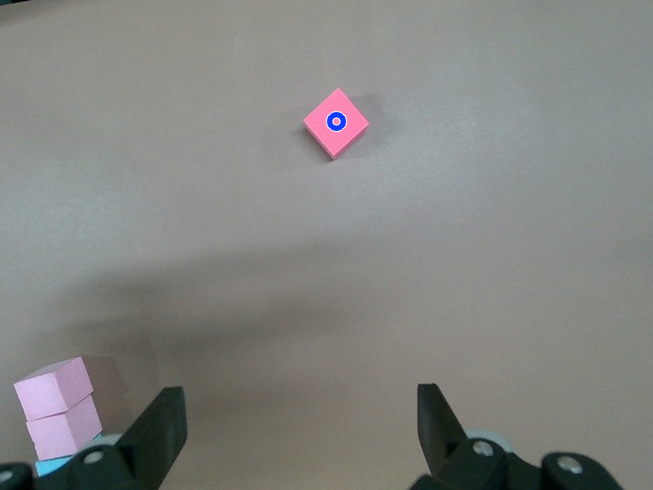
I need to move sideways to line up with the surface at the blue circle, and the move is 2.3 cm to the right.
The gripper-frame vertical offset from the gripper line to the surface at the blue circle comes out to 17.5 cm up.
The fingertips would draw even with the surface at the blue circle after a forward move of 34.6 cm.
